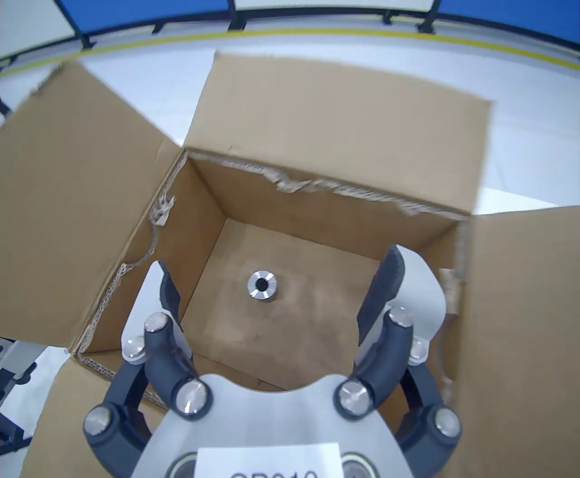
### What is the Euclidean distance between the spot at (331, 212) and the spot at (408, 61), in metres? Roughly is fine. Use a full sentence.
The segment joining the spot at (331, 212) and the spot at (408, 61) has a length of 1.9 meters.

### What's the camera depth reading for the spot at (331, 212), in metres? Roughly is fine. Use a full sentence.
The camera is separated from the spot at (331, 212) by 0.3 meters.

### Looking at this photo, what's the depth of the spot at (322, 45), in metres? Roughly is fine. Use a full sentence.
The distance between the lens and the spot at (322, 45) is 1.6 meters.

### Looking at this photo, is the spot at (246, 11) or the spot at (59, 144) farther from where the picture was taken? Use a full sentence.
Of the spot at (246, 11) and the spot at (59, 144), the one sitting further away is the spot at (246, 11).

